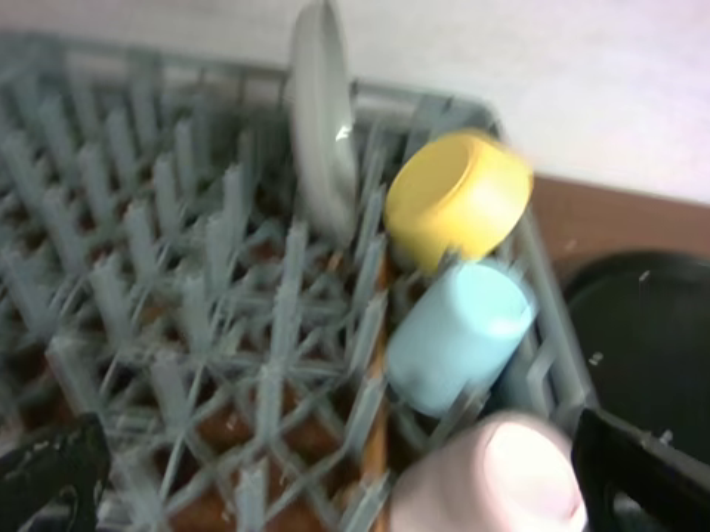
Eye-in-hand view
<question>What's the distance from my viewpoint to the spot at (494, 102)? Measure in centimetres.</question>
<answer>approx. 53.8 cm</answer>
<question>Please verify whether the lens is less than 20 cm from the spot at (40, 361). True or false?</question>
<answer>false</answer>
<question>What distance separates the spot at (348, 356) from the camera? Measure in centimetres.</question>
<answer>approx. 34.8 cm</answer>
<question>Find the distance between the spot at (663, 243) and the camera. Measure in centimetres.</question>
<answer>approx. 53.1 cm</answer>
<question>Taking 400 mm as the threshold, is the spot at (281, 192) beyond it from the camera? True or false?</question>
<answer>true</answer>
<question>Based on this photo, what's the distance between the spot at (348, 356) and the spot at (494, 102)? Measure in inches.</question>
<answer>approx. 13.8 in</answer>
